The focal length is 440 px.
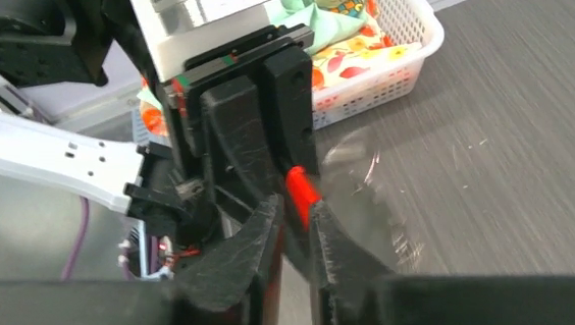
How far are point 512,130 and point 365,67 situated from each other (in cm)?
19.7

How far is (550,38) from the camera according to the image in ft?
1.92

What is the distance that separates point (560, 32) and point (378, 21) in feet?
0.82

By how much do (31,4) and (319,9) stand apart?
0.44 metres

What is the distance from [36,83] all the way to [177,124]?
126mm

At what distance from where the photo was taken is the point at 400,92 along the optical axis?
581 millimetres

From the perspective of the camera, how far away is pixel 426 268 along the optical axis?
477 millimetres

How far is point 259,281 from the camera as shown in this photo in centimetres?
8.2

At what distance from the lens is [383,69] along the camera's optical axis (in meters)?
0.51

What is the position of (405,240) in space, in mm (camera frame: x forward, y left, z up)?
(499, -135, -89)

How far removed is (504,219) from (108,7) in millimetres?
441

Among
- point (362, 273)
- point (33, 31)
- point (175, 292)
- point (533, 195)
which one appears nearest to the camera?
point (175, 292)

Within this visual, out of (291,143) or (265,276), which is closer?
(265,276)

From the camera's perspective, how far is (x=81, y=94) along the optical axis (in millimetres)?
743

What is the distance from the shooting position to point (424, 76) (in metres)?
0.61

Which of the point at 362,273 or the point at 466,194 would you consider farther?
the point at 466,194

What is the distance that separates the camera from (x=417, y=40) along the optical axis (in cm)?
55.5

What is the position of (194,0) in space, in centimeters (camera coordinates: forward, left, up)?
(15.1, 3.2, 5.5)

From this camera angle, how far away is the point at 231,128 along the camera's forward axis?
194mm

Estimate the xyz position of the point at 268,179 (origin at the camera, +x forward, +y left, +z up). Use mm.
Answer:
(215, 9, -8)

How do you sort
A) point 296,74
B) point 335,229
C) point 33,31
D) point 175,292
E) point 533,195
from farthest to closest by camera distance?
point 533,195 > point 33,31 > point 296,74 > point 335,229 > point 175,292

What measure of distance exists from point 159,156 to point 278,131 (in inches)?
11.26

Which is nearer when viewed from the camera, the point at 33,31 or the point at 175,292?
the point at 175,292
